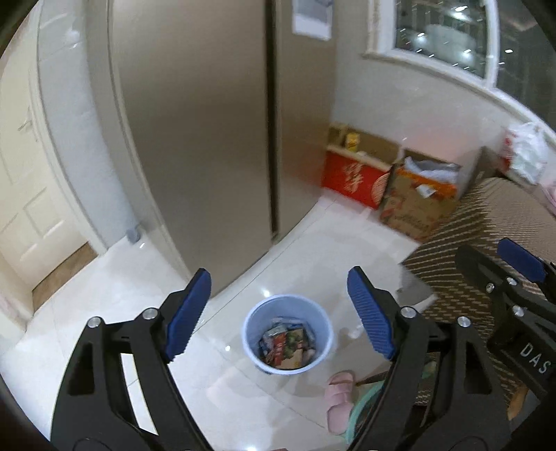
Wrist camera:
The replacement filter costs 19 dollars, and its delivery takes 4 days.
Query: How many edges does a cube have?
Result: Twelve edges
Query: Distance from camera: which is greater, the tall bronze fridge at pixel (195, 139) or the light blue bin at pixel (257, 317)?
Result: The light blue bin.
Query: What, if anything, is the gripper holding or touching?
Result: The gripper does not appear to be holding anything.
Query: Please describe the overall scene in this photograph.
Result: The photograph shows an indoor space with a pale tiled floor and a tall, shiny metallic cabinet-like unit. A round, light-coloured container with items inside rests on the floor, and a table with a patterned cloth stands on the right. Black gripper parts are visible along the lower edge and the right side.
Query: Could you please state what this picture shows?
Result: The picture shows a gripper's view of a room with a light tiled floor, a round container on the floor, a tall metallic unit and a cloth-covered table.
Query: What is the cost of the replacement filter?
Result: 19 dollars
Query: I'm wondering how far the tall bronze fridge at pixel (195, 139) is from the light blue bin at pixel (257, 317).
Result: 51.8 centimetres.
